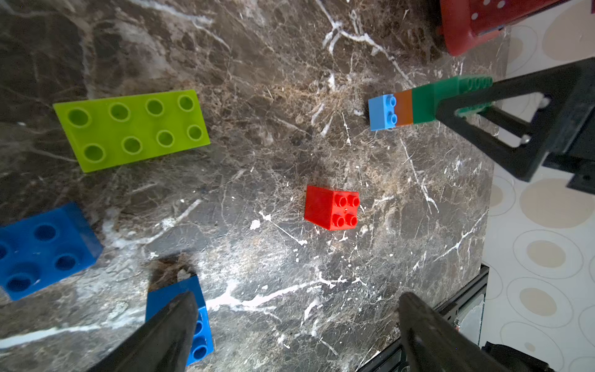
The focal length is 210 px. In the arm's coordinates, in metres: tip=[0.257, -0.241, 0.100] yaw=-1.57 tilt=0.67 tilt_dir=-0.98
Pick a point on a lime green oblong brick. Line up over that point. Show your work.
Lime green oblong brick: pixel (118, 130)
Spot straight below the gripper: (233, 240)
Error right in the picture ≈ -0.064 m
Error up in the picture ≈ 0.076 m
Picture right, in the arm's axes = (cos(yaw), sin(yaw)) = (cos(-1.57), sin(-1.57)) = (0.001, -1.000)
Picture up, in the arm's axes = (-sin(yaw), cos(yaw)) = (1.000, 0.001)
Move = error right × picture right + error up × picture up = -0.064 × (0.001, -1.000) + 0.076 × (1.000, 0.001) = (0.076, 0.064) m
Target = tip + move = (0.257, -0.241) + (0.076, 0.064) = (0.333, -0.177) m
Length of the move = √(0.076² + 0.064²) = 0.099 m
Lined up before moving (within 0.02 m)? 0.099 ≥ 0.02, so no
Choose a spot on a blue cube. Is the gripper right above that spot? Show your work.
Blue cube: pixel (50, 245)
Spot straight below the gripper: (233, 240)
Error right in the picture ≈ -0.094 m
Error up in the picture ≈ 0.023 m (as if seen from straight overhead; perspective puts the point's pixel below the landing spot)
Picture right, in the arm's axes = (cos(yaw), sin(yaw)) = (cos(-1.57), sin(-1.57)) = (0.001, -1.000)
Picture up, in the arm's axes = (-sin(yaw), cos(yaw)) = (1.000, 0.001)
Move = error right × picture right + error up × picture up = -0.094 × (0.001, -1.000) + 0.023 × (1.000, 0.001) = (0.023, 0.094) m
Target = tip + move = (0.257, -0.241) + (0.023, 0.094) = (0.280, -0.147) m
Length of the move = √(0.023² + 0.094²) = 0.097 m
Lined up (within 0.02 m)? 0.097 ≥ 0.02, so no
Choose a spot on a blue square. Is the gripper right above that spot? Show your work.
Blue square: pixel (381, 105)
Spot straight below the gripper: (233, 240)
Error right in the picture ≈ 0.149 m
Error up in the picture ≈ 0.114 m
Picture right, in the arm's axes = (cos(yaw), sin(yaw)) = (cos(-1.57), sin(-1.57)) = (0.001, -1.000)
Picture up, in the arm's axes = (-sin(yaw), cos(yaw)) = (1.000, 0.001)
Move = error right × picture right + error up × picture up = 0.149 × (0.001, -1.000) + 0.114 × (1.000, 0.001) = (0.114, -0.149) m
Target = tip + move = (0.257, -0.241) + (0.114, -0.149) = (0.371, -0.390) m
Length of the move = √(0.114² + (-0.149)²) = 0.188 m
Lined up (within 0.02 m)? 0.188 ≥ 0.02, so no
